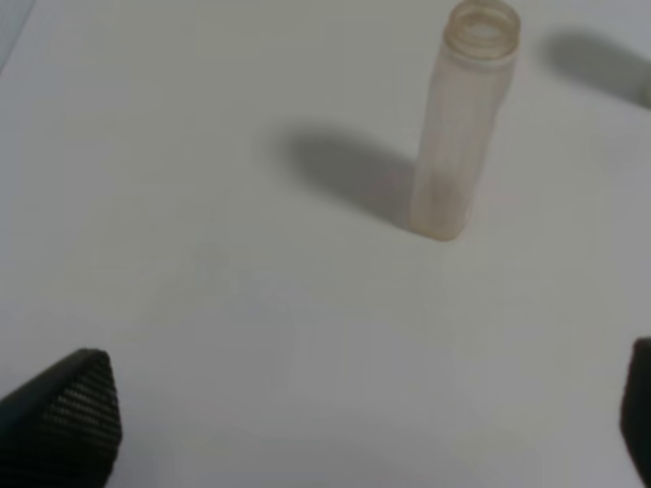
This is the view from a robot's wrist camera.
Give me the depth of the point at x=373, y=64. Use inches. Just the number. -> 21.5
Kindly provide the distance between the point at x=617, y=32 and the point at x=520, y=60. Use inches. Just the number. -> 4.3
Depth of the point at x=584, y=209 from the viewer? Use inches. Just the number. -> 17.7
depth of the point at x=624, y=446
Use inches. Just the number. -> 13.4
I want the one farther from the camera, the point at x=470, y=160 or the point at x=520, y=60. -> point at x=520, y=60
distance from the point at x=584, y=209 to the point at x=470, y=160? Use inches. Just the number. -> 5.0
